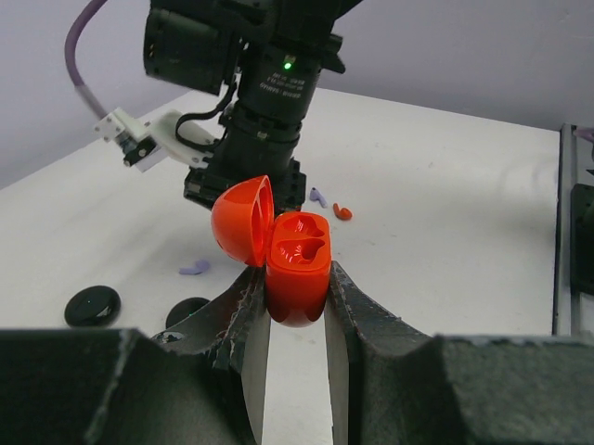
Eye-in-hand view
how far apart the point at (x=570, y=149) and the point at (x=415, y=115)
Use cm. No need to be exact. Answer in JSON. -> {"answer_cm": 25}
Which is the more distant of the point at (x=277, y=159) and the point at (x=11, y=355)? Answer in JSON. -> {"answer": "point at (x=277, y=159)"}
Distance, the point at (x=277, y=159) to the point at (x=11, y=355) (cm)? No need to be exact. Answer in JSON. -> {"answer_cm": 26}
How much distance lies between the point at (x=287, y=191) and the point at (x=410, y=334), point to point (cm)? No need to be exact. Answer in JSON. -> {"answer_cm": 24}
Is the camera more than 60 centimeters away from the point at (x=287, y=191)? Answer in JSON. -> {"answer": false}
